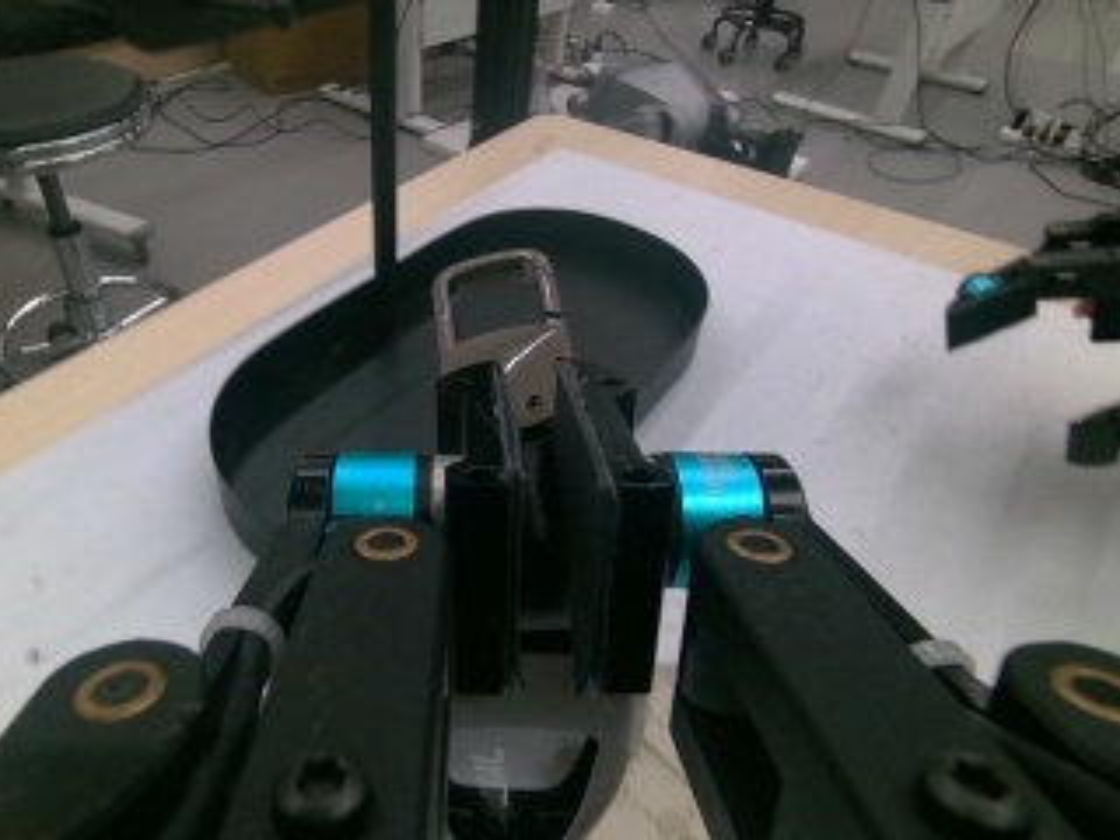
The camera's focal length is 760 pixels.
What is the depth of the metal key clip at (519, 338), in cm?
12.4
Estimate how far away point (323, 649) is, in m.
0.060
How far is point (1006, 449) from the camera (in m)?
0.368
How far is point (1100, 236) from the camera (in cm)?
35.2
